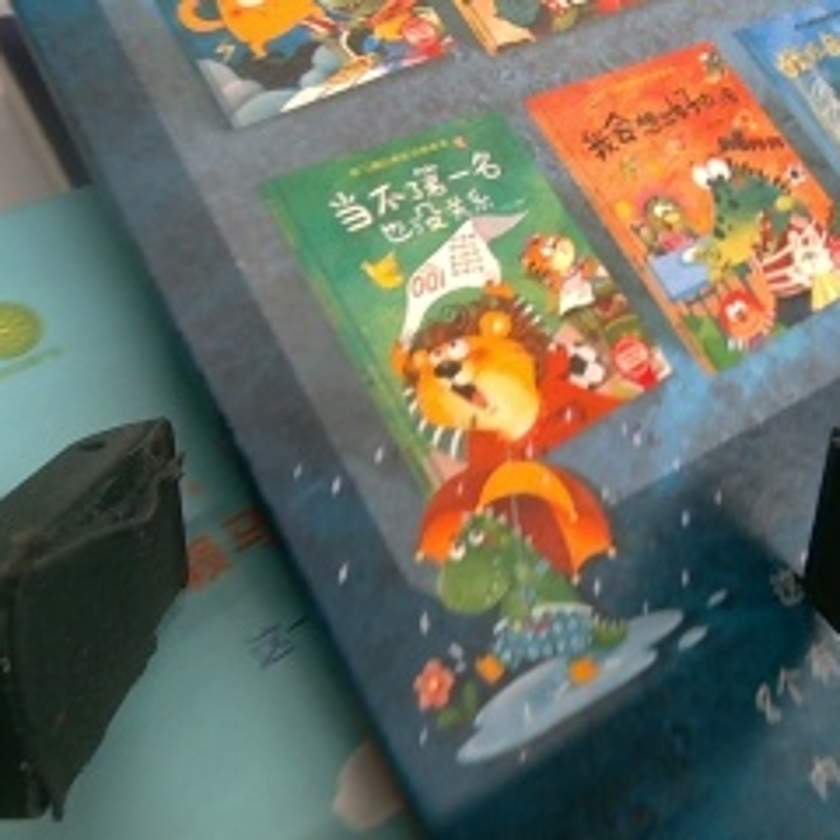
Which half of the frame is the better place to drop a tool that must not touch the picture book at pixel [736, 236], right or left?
Left
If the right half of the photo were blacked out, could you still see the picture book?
No
